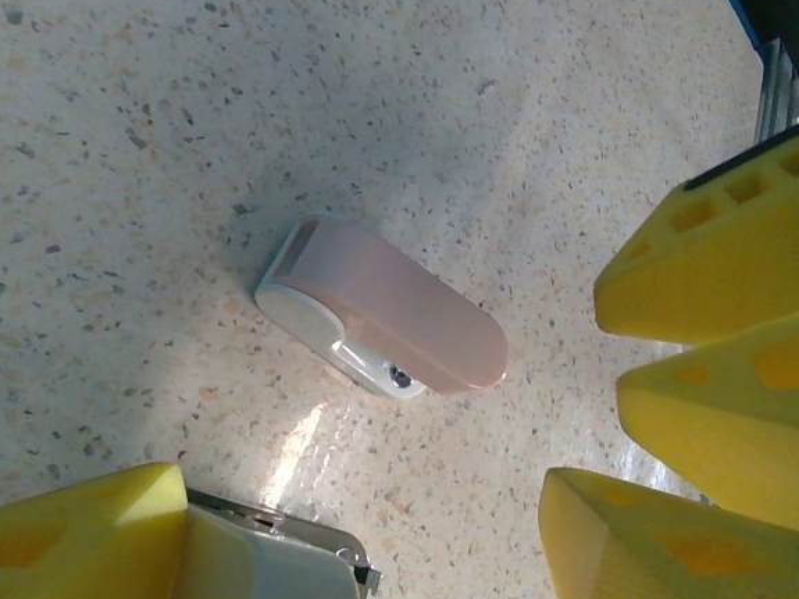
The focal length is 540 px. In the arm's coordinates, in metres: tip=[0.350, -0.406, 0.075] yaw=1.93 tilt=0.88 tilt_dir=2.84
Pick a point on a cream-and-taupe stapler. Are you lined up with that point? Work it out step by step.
Cream-and-taupe stapler: at (341, 289)
Where the gripper would land if lowered straight down: (226, 461)
Gap right in the picture ≈ 0.014 m
Gap up in the picture ≈ 0.043 m
Picture right, in the arm's axes = (cos(yaw), sin(yaw)) = (cos(1.93), sin(1.93)) = (-0.352, 0.936)
Picture up, in the arm's axes = (-sin(yaw), cos(yaw)) = (-0.936, -0.352)
Move = gap right × picture right + gap up × picture up = 0.014 × (-0.352, 0.936) + 0.043 × (-0.936, -0.352) = (-0.045, -0.002) m
Target = tip + move = (0.350, -0.406) + (-0.045, -0.002) = (0.305, -0.408) m
Distance to move = √((-0.045)² + (-0.002)²) = 0.045 m
Lined up (within 0.02 m)? 0.045 ≥ 0.02, so no
